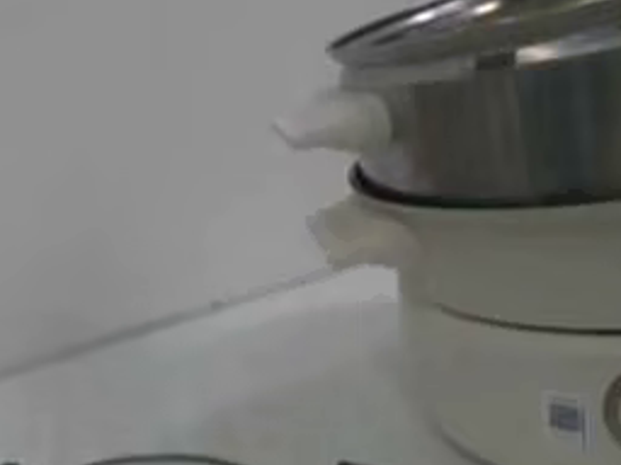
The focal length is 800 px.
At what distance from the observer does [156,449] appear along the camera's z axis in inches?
20.24

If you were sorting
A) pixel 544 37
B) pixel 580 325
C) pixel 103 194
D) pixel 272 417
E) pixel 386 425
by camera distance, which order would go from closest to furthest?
pixel 544 37
pixel 580 325
pixel 386 425
pixel 272 417
pixel 103 194

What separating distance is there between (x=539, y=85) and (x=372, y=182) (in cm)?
11.7

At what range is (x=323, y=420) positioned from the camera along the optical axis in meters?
0.51

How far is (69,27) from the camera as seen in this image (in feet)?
2.15

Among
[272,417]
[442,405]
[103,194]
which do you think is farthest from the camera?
[103,194]

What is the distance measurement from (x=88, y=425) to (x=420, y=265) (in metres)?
0.30

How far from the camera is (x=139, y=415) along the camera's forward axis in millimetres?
566

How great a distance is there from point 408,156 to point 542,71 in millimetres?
77

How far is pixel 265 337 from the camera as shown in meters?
0.66

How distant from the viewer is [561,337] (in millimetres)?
359

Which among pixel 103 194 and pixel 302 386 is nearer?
pixel 302 386

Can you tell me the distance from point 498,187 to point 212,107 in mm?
403

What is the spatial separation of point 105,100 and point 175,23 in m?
0.09

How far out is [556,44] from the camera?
31.2 cm

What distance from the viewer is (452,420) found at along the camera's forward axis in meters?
0.43

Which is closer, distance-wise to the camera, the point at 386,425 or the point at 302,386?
the point at 386,425

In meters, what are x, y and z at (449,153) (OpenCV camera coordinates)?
(0.056, -0.032, 0.357)

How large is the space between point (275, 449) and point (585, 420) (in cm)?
19.2

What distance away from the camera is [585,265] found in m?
0.34

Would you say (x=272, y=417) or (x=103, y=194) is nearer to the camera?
(x=272, y=417)

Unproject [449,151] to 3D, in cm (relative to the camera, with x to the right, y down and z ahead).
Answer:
(5.6, -3.3, 35.6)

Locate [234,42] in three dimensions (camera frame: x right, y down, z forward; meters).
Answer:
(-0.068, -0.162, 0.695)
